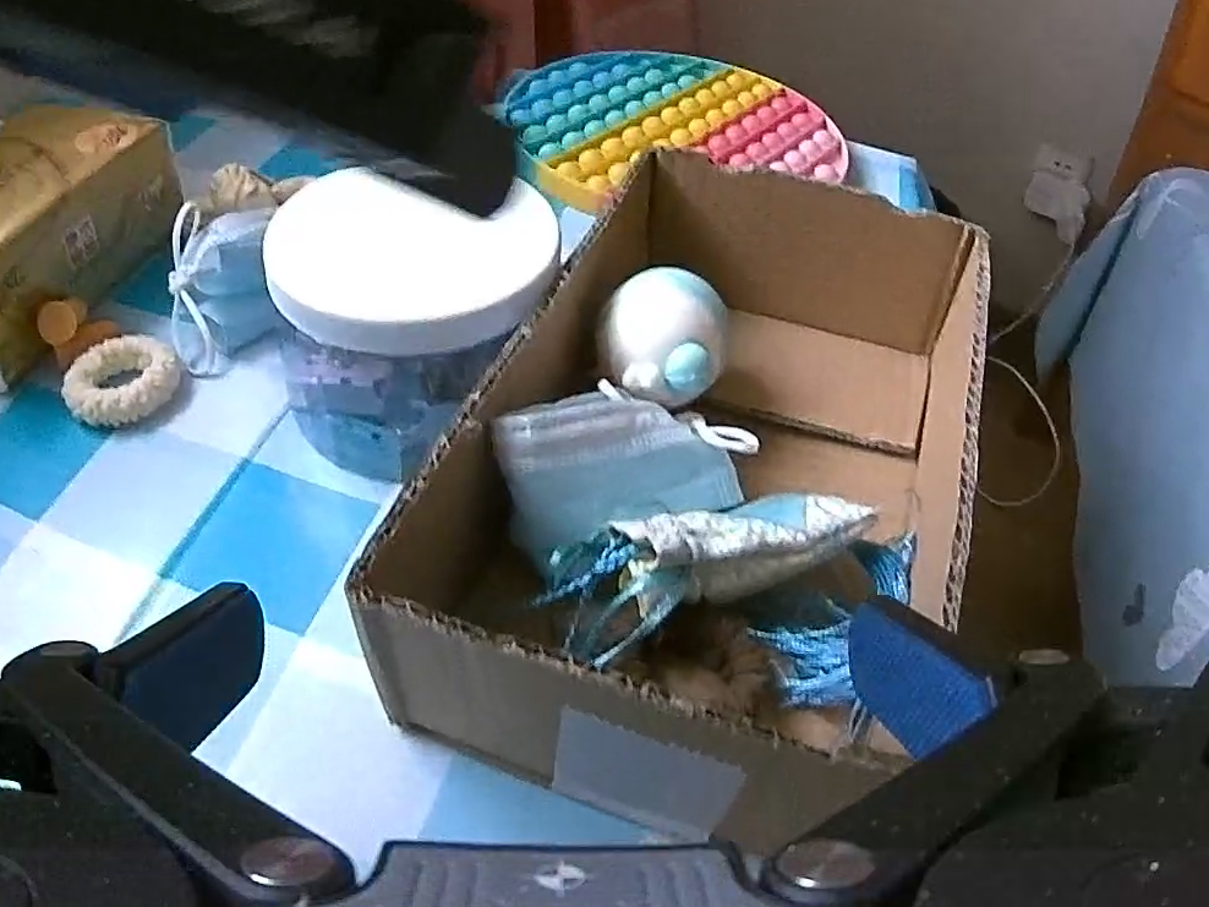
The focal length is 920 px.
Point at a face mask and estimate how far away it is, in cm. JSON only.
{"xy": [611, 473], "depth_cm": 26.5}
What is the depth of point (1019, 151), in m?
1.13
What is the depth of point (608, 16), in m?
0.92
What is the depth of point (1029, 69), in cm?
105.7
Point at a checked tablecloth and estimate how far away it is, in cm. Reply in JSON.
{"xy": [17, 454], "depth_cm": 30.5}
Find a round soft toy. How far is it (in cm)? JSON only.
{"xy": [662, 332], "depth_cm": 30.0}
